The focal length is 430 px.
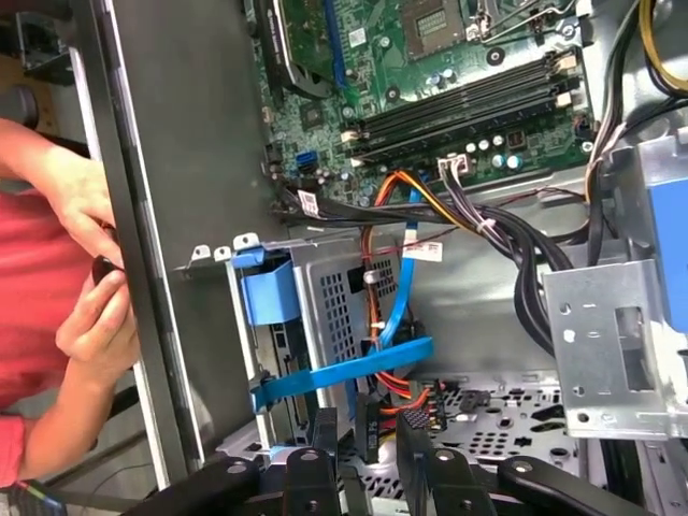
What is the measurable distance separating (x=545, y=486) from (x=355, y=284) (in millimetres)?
186

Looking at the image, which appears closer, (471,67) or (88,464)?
(471,67)

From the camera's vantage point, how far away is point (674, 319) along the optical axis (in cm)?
12.9

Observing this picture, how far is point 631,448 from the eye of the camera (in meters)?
0.164

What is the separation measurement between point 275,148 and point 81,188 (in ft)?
0.828

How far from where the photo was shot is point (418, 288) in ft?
1.142

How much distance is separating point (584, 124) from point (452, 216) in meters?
0.100

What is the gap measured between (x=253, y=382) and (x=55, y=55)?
2142 millimetres

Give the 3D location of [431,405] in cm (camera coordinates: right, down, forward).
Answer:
(4.2, 6.6, 19.7)

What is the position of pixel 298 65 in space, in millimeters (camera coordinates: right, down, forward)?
(-30, -136, 291)

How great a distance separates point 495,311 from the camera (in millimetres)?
321

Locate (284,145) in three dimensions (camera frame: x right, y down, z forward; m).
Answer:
(-0.050, -0.103, 0.375)

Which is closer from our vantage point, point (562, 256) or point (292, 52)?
point (562, 256)

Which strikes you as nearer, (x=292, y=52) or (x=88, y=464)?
(x=292, y=52)

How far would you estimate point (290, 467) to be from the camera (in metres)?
0.108

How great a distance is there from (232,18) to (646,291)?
369mm

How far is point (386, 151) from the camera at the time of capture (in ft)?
1.007

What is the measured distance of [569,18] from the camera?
0.862ft

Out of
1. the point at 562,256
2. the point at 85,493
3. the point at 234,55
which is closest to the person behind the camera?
the point at 562,256

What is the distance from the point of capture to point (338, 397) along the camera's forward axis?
0.239 m

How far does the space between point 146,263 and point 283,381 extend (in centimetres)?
12.2

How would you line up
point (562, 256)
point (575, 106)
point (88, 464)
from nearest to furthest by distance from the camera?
point (562, 256)
point (575, 106)
point (88, 464)

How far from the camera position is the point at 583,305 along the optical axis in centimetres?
14.7
